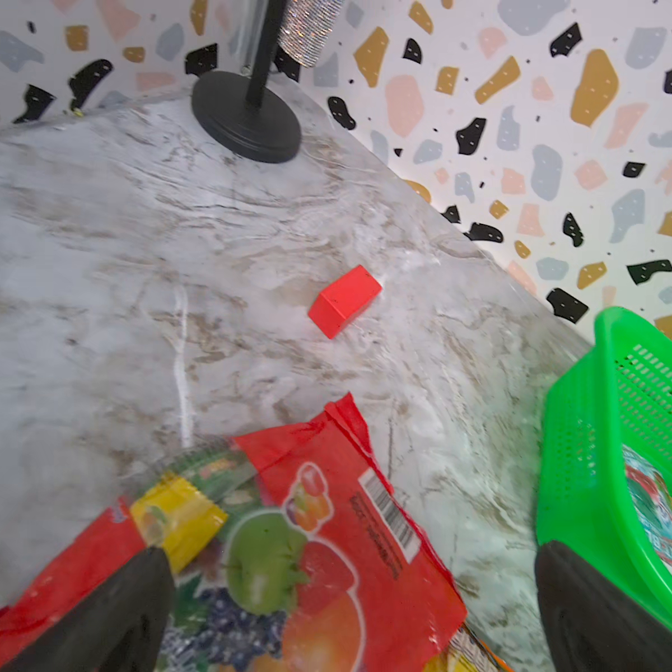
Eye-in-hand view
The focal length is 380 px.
The estimated depth of the small red block seen at column 349, row 295 from the camera is 293mm.
Lining my fingers up with the basket seen at column 636, row 395 takes a sideways move of 290mm to the right.
The axial distance from the jaws to the basket seen at column 636, row 395 is 261mm.
